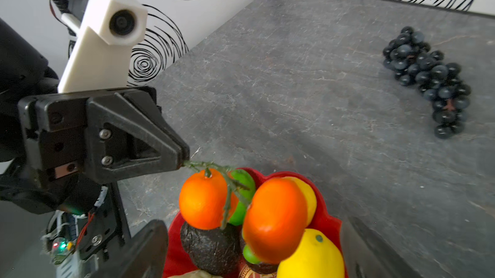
Q: How deep is the yellow lemon at pixel <311, 274> relative to the fingertips, in the gripper's pointing direction?
A) 2.1 cm B) 4.0 cm C) 1.1 cm
A: B
Q: Work out how much the end effector should move sideways and vertically to point at the yellow lemon at pixel <311, 274>.
A) right 5.4 cm, then up 11.8 cm B) left 5.4 cm, then up 11.8 cm C) right 5.4 cm, then down 11.8 cm D) left 5.4 cm, then down 11.8 cm
A: C
Q: Along the gripper's pointing direction, would the red fruit bowl at pixel <328, 224> lie beyond a 20 cm advance?
A) No B) Yes
A: A
Q: Left or right: where is the red fruit bowl at pixel <328, 224> relative to the jaws?
A) left B) right
A: B
